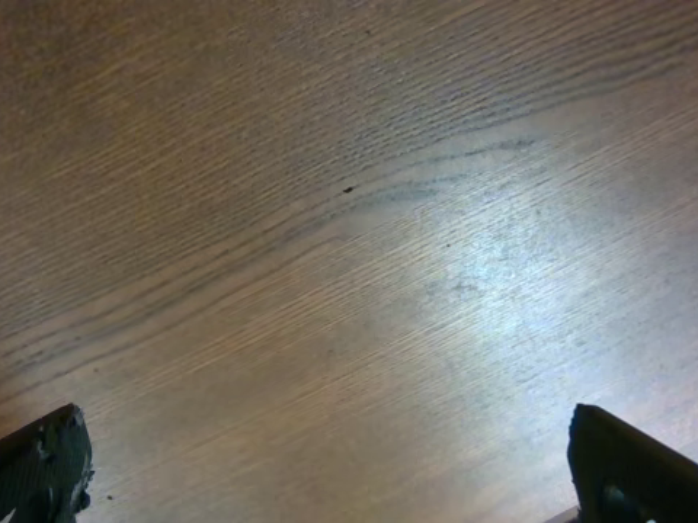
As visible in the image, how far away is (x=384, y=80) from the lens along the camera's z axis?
0.635 feet

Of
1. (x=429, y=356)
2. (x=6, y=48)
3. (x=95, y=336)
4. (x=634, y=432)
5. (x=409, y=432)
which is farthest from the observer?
(x=409, y=432)

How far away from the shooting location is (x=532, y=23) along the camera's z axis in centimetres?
20.1

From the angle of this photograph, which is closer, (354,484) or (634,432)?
(634,432)

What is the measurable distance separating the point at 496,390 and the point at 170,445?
191 millimetres

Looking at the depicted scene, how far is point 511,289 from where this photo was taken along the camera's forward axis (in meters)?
0.26

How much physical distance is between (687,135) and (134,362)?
296 mm

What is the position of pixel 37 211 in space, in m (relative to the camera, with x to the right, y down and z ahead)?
(-0.123, -0.020, 0.177)

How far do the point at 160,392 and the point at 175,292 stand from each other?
2.27 inches

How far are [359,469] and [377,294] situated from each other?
0.12 m

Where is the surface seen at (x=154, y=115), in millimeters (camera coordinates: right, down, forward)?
(-74, -56, 175)

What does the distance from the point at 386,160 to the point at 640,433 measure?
0.15m

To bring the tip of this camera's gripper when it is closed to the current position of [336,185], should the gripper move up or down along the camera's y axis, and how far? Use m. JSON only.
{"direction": "up", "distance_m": 0.068}

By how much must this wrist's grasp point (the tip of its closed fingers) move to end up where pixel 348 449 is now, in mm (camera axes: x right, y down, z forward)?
(6, 77, 186)

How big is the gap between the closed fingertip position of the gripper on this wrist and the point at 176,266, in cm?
13.2

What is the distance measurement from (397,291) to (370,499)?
15.4cm

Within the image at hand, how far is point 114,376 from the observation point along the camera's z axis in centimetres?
21.7

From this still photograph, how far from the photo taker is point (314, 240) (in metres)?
0.22

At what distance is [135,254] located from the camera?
0.641ft

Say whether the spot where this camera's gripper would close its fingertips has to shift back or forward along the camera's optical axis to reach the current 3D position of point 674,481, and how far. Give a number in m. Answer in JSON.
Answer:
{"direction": "back", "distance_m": 0.024}

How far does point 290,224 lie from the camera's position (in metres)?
0.21

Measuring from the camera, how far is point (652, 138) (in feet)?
0.80

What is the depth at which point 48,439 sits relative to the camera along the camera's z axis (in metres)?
0.08

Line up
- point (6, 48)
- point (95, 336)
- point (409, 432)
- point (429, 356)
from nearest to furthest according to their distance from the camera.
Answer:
point (6, 48) < point (95, 336) < point (429, 356) < point (409, 432)

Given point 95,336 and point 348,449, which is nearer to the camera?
point 95,336

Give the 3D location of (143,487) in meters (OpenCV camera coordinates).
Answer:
(-0.113, 0.125, 0.251)
